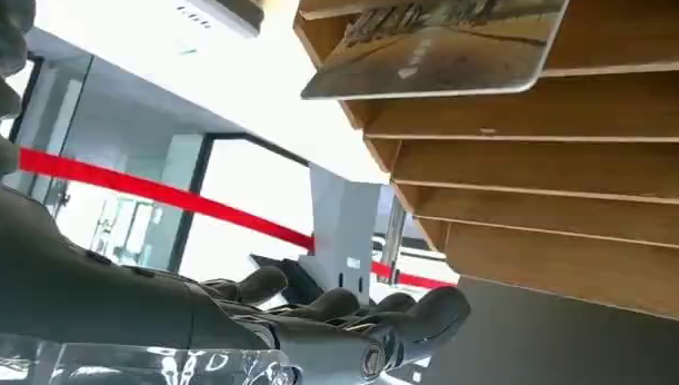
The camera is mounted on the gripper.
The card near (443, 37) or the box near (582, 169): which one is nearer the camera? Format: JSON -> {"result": "card"}
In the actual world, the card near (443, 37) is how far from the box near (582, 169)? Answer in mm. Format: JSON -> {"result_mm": 77}
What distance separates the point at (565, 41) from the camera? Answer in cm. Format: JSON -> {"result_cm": 12.2}
